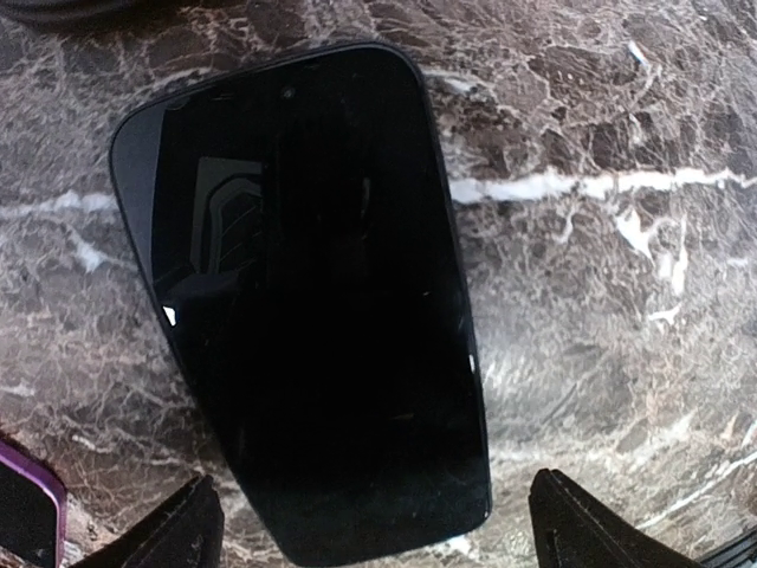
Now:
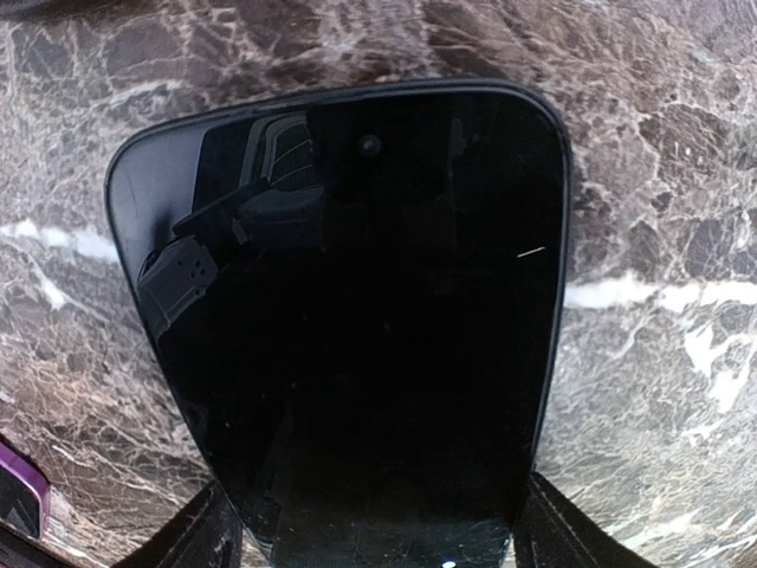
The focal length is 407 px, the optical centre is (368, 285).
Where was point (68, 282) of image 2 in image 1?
[105, 240]
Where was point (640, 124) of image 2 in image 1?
[528, 63]
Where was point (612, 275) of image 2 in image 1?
[537, 171]
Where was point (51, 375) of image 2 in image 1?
[78, 346]
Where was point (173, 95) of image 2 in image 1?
[203, 77]
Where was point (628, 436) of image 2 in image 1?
[598, 320]
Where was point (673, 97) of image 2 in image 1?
[549, 42]
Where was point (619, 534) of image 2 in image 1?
[625, 443]
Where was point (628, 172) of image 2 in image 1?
[528, 95]
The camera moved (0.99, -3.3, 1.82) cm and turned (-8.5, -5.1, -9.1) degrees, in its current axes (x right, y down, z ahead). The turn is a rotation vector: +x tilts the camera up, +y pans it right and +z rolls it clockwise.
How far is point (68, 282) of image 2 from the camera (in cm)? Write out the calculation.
Match in image 1: (105, 240)
Lens distortion: too large to triangulate
Depth ≈ 7.0 cm
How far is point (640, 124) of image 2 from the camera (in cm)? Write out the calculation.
Match in image 1: (528, 63)
Lens distortion: too large to triangulate
Depth ≈ 5.6 cm
